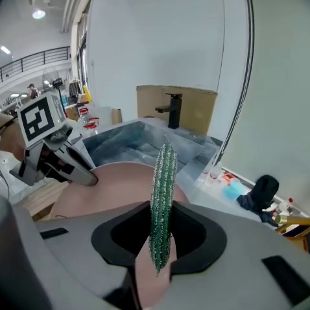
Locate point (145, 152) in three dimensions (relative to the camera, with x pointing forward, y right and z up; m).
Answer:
(0.536, -0.052, 0.016)

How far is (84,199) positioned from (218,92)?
0.591 meters

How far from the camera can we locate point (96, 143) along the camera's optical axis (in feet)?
1.472

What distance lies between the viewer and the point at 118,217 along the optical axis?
0.070 metres

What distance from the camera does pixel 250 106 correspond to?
38.7cm

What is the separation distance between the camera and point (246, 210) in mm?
458

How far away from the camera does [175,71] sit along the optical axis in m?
0.436

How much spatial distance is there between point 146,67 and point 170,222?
82.4cm

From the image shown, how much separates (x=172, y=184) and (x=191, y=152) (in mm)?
338

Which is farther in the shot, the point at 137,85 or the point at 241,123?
the point at 137,85

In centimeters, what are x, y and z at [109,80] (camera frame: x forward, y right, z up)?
(94.8, -56.0, 86.9)

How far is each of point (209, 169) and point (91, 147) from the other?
2.383 feet

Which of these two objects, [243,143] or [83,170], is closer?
[83,170]

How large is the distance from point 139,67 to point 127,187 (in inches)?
32.17

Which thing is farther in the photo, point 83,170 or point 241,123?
point 241,123

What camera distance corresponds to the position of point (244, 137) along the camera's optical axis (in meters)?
0.496

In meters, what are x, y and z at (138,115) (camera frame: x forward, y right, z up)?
(0.813, -0.147, 0.338)

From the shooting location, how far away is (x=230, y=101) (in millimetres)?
318

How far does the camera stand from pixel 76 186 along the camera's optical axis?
0.178 meters

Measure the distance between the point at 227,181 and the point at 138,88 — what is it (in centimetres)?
102.9

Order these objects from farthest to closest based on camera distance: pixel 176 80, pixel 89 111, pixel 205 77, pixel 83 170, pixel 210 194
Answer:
pixel 89 111, pixel 210 194, pixel 176 80, pixel 205 77, pixel 83 170

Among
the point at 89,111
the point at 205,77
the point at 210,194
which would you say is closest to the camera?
the point at 205,77

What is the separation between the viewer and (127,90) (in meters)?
0.798
